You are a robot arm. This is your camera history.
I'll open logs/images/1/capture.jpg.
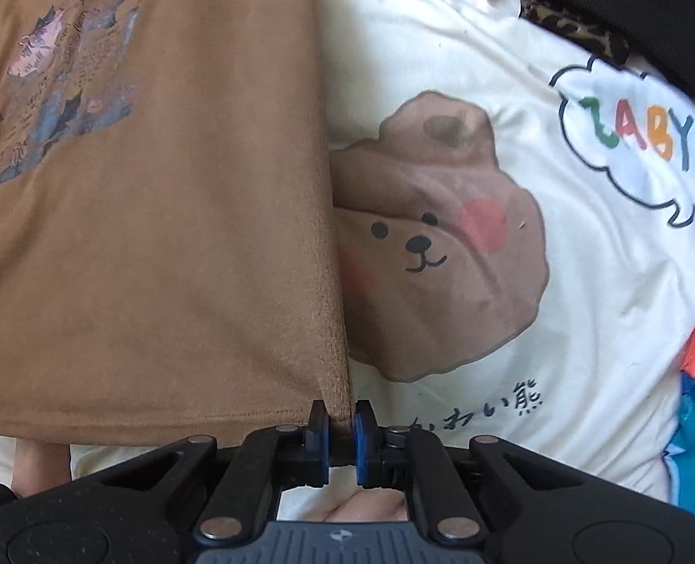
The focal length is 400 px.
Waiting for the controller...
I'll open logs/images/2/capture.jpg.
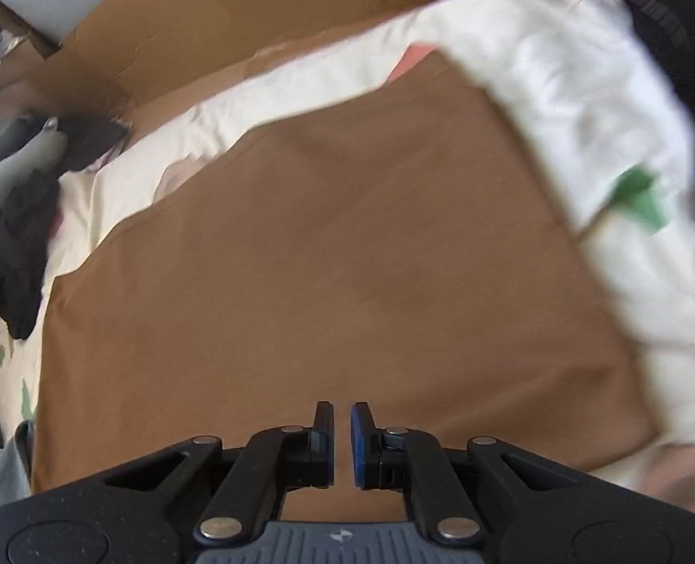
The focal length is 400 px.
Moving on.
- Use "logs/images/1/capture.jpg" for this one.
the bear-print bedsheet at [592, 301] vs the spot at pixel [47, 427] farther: the bear-print bedsheet at [592, 301]
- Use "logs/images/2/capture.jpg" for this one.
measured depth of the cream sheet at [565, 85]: 26.0 centimeters
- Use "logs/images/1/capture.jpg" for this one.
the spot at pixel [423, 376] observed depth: 26.3 centimeters
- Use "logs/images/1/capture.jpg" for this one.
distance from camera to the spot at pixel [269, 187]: 20.1 centimeters
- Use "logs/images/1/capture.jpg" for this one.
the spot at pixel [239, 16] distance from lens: 23.9 centimeters
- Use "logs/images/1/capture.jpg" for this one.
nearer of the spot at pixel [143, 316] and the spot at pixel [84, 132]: the spot at pixel [143, 316]
